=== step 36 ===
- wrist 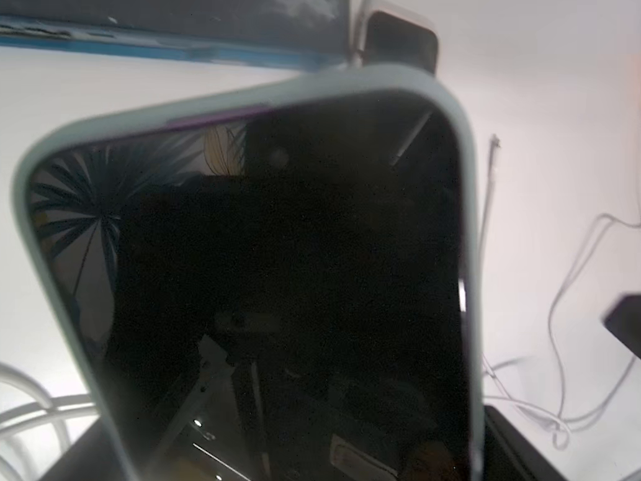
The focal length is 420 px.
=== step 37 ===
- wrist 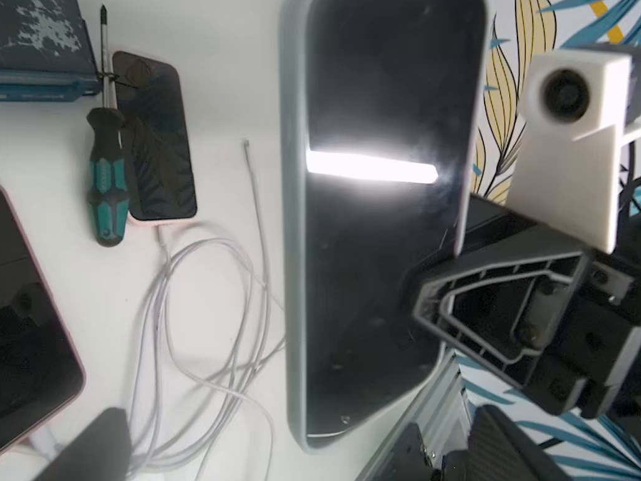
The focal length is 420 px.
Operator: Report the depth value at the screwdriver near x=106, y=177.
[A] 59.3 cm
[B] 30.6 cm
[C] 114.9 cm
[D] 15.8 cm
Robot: B
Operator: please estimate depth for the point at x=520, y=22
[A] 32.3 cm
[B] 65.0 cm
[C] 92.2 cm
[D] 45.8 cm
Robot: B
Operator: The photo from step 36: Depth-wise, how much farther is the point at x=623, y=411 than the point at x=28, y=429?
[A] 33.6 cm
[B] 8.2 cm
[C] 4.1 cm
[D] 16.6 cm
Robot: A
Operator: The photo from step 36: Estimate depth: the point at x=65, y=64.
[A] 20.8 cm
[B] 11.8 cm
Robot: A
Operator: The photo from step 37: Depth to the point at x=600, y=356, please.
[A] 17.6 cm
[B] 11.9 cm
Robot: A
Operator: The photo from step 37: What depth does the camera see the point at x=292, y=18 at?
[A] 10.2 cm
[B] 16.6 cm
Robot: A
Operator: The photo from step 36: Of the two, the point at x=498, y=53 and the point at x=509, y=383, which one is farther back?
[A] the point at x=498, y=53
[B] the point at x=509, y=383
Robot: B
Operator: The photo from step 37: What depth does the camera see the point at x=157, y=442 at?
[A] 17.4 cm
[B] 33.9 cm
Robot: B
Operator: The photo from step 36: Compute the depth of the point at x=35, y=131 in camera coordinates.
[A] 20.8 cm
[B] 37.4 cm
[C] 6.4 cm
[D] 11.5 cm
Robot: A
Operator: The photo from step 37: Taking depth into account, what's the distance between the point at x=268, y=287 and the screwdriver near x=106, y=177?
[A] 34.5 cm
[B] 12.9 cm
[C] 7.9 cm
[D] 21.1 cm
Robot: D
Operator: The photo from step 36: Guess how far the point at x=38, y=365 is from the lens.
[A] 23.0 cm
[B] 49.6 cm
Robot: A
